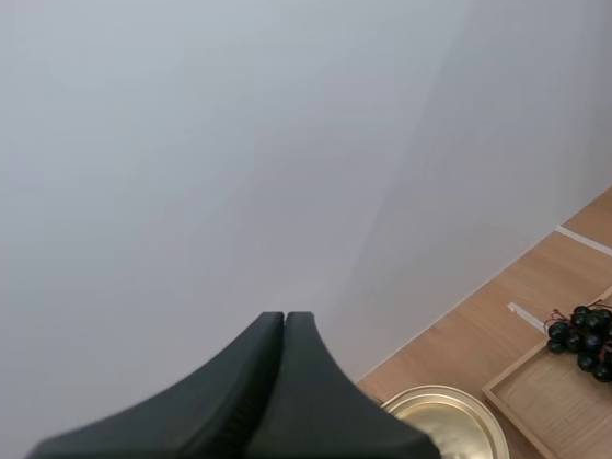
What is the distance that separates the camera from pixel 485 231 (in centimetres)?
63.3

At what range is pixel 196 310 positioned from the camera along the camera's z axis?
1.678 ft

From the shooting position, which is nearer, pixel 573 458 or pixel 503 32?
pixel 573 458

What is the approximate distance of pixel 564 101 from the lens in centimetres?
58.7

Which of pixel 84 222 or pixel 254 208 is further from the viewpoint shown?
pixel 254 208

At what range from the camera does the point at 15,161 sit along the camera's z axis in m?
0.388

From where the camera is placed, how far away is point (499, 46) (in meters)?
0.514

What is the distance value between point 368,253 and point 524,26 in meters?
0.352

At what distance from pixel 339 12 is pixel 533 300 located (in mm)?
483

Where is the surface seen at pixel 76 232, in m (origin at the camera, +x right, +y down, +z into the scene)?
(-0.225, 0.003, 0.430)

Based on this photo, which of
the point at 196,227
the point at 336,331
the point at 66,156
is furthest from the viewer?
the point at 336,331

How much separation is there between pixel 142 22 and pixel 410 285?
1.527 feet

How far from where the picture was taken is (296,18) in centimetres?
42.1

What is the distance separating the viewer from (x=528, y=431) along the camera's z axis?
1.533 ft

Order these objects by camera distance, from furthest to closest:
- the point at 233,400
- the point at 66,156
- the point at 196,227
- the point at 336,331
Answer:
the point at 336,331
the point at 196,227
the point at 66,156
the point at 233,400

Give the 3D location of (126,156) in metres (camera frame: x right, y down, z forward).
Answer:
(-0.172, -0.071, 0.418)

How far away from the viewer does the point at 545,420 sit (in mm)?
481

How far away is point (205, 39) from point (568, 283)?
583 mm

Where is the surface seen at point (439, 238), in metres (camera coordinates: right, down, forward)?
(0.193, 0.013, 0.605)

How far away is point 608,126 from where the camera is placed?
63.9 centimetres

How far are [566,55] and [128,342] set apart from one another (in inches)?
26.47

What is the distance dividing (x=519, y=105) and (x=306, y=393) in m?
0.604
